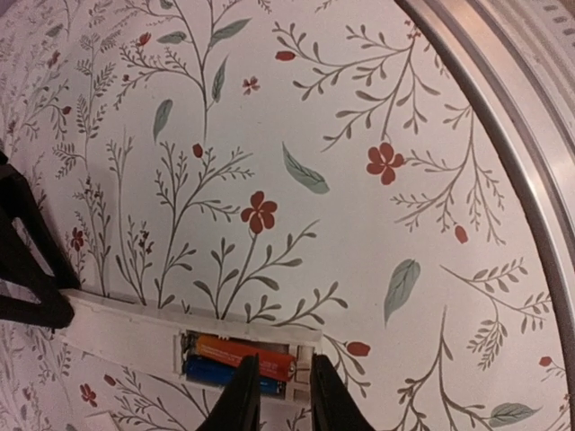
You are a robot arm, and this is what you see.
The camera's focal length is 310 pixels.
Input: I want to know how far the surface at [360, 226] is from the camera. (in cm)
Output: 13.4 cm
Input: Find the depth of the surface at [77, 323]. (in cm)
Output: 13.0 cm
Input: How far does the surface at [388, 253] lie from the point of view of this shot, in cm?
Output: 13.0 cm
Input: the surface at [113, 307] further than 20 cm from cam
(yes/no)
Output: no
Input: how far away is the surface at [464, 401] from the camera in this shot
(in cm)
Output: 11.2 cm
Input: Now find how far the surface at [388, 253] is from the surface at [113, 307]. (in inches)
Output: 5.3 in
